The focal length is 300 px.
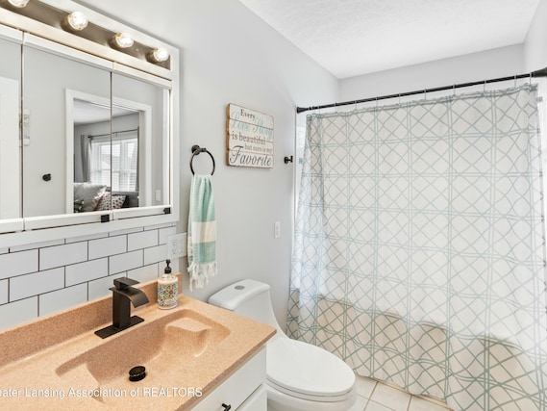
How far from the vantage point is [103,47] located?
1067 millimetres

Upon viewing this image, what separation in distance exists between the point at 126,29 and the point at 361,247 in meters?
1.81

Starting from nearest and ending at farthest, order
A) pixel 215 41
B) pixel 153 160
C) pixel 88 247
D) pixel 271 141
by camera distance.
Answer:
pixel 88 247 → pixel 153 160 → pixel 215 41 → pixel 271 141

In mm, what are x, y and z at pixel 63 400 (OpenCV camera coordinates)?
(-515, 479, 709)

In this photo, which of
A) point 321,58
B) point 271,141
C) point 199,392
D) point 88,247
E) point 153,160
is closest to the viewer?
point 199,392

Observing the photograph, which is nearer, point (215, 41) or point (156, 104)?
point (156, 104)

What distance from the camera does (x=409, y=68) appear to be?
8.92ft

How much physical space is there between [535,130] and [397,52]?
1197 mm

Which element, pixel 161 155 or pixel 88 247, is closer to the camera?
pixel 88 247

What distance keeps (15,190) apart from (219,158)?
0.92m

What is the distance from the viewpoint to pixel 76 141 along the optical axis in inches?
40.0

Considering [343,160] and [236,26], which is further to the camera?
[343,160]

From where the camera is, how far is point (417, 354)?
1.96m

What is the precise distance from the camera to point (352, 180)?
83.7 inches

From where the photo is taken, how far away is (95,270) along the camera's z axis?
1.09 m

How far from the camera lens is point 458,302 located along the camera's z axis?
1.83 m

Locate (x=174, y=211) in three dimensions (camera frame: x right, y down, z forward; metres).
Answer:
(-0.46, 0.03, 1.35)

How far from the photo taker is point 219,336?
1.11 m

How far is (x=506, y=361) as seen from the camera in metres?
1.71

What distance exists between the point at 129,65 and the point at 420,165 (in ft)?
5.59

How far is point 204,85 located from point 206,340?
3.92 ft

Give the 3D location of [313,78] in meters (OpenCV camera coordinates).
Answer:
(0.33, -1.07, 2.52)

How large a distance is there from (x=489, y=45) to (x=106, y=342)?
3.07 m
